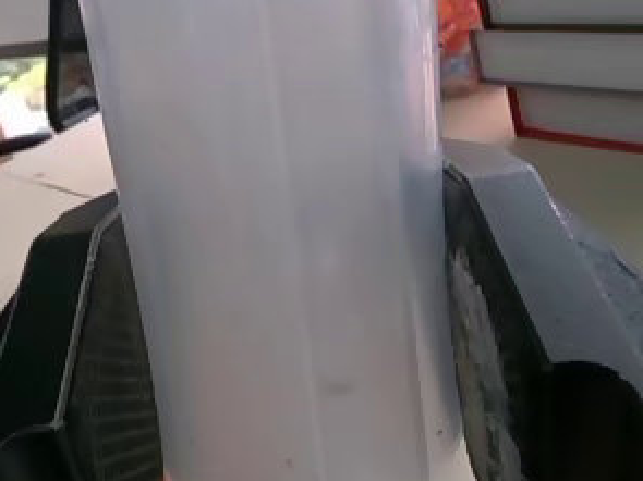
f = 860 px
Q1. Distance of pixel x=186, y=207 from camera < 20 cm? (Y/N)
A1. Y

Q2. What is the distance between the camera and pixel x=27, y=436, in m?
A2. 0.063 m

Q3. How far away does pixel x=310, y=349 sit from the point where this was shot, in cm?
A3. 8.5 cm

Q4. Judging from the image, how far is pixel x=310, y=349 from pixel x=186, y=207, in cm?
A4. 1.8 cm

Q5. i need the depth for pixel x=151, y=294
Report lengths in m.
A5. 0.086 m

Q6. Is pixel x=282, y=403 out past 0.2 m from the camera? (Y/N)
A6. N

